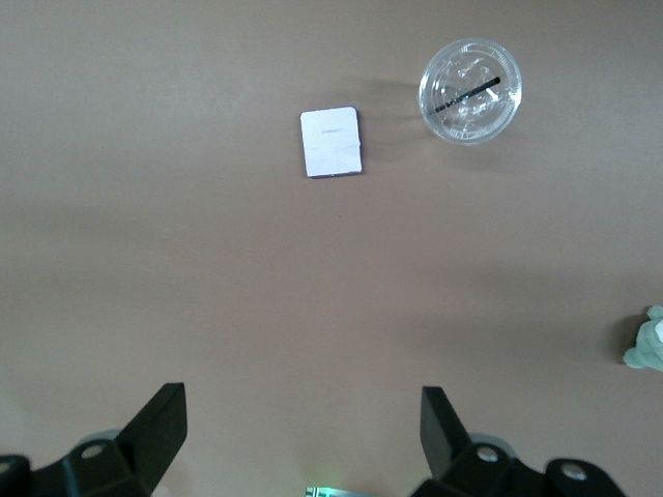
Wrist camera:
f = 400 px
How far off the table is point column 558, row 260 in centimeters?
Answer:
0.0
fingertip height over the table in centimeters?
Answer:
42.1
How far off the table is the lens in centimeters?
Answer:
56.6
